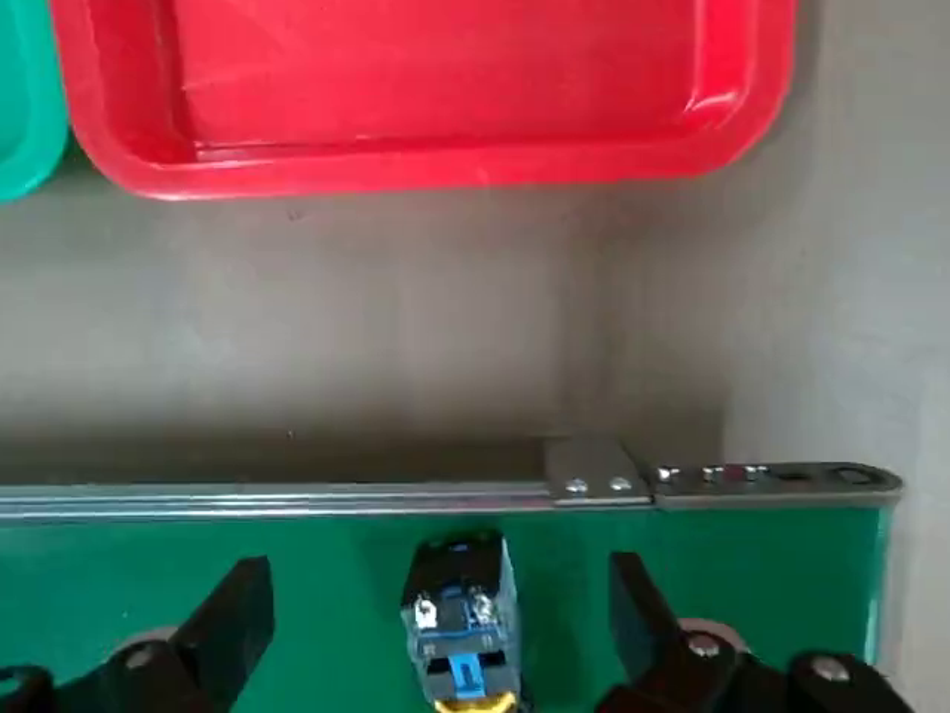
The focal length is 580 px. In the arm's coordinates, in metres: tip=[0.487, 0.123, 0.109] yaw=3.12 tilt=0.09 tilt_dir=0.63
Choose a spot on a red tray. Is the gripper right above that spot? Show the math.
Red tray: at (202, 97)
Where the gripper would land: (462, 493)
Error right in the picture: about -0.112 m
Error up in the picture: about 0.149 m
Picture right, in the arm's axes = (cos(yaw), sin(yaw)) = (cos(3.12), sin(3.12)) = (-1.000, 0.022)
Picture up, in the arm's axes = (-sin(yaw), cos(yaw)) = (-0.022, -1.000)
Move = error right * picture right + error up * picture up = -0.112 * (-1.000, 0.022) + 0.149 * (-0.022, -1.000) = (0.109, -0.151) m
Goal = tip + move = (0.487, 0.123) + (0.109, -0.151) = (0.596, -0.028) m
Distance to move = sqrt(0.109^2 + (-0.151)^2) = 0.186 m
Lined up (within 0.02 m)? 0.186 >= 0.02, so no
